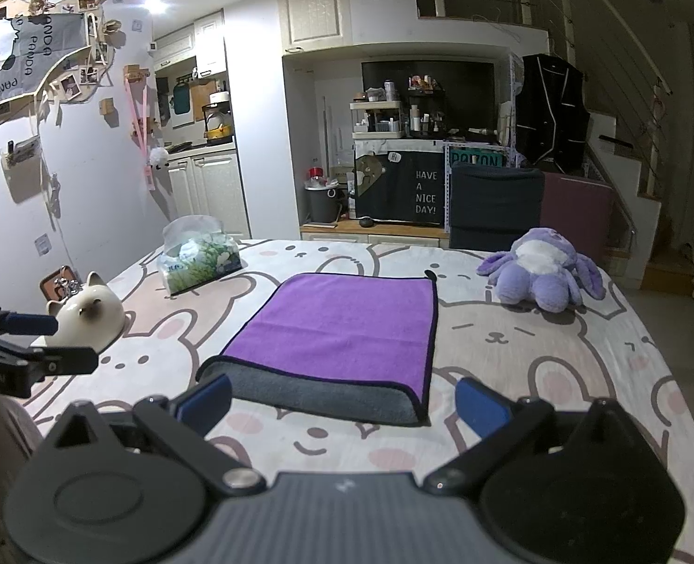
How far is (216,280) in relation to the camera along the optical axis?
723 millimetres

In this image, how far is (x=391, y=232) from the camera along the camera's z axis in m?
2.370

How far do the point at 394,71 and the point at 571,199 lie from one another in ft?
4.975

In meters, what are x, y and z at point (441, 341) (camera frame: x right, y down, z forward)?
(0.139, 0.087, 0.491)

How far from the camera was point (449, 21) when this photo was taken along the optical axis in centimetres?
155.2

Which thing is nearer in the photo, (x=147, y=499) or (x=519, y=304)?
(x=147, y=499)

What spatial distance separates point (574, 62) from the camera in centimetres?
144.6

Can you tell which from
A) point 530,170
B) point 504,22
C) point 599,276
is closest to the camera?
point 599,276

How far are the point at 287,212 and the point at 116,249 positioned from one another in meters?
1.537

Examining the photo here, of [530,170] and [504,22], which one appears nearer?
[530,170]

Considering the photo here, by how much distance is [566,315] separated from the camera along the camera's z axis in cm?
51.6

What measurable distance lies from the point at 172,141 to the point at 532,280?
3.468 meters

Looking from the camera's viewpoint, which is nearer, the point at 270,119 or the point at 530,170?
the point at 530,170

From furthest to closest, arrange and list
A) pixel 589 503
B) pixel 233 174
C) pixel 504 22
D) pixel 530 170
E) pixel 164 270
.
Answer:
pixel 233 174, pixel 504 22, pixel 530 170, pixel 164 270, pixel 589 503

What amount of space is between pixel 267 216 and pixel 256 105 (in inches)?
33.43

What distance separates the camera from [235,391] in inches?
16.17

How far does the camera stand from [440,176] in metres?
2.147

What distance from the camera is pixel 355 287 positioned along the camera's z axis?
2.102 feet

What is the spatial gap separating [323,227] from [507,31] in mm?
1854

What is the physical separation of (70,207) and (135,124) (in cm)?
41.9

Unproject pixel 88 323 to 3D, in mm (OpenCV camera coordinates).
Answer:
(-452, 66, 481)

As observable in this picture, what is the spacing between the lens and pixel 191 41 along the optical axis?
2.069 m

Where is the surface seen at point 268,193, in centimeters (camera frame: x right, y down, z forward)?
(-57.7, -65.7, 247.6)
